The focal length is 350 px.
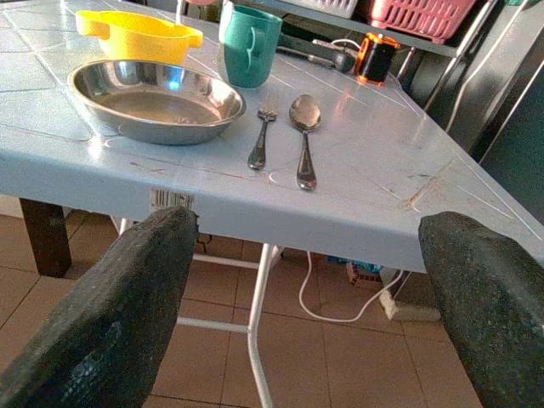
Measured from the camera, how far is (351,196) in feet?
1.045

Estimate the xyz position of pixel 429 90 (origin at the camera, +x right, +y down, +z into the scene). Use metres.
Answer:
(0.476, -0.332, 1.053)

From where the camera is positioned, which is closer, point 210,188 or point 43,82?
point 210,188

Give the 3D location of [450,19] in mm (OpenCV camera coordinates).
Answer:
(460, -466, 896)

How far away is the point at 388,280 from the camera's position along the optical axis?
115.1 centimetres

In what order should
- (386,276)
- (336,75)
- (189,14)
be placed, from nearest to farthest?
(336,75) → (189,14) → (386,276)

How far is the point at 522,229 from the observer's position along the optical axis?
35.3 cm

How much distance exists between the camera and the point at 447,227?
0.090 metres

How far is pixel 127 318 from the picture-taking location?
61 millimetres

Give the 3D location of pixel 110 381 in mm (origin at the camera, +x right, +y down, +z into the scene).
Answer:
(-27, 30, 57)

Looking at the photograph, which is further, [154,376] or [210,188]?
[210,188]

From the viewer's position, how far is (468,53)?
0.946 m

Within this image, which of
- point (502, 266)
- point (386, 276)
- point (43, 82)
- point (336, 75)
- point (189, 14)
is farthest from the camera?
point (386, 276)

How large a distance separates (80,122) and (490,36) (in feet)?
3.276

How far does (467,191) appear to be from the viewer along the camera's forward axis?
1.301ft

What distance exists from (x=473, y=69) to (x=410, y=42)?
7.27 inches

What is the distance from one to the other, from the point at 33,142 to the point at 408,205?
12.85 inches

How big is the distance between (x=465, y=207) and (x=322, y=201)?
169mm

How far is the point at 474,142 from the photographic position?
88.6 cm

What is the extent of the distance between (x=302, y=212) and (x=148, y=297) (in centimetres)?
22.1

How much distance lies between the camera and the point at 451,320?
8.3cm

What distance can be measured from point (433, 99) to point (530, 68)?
0.858 feet
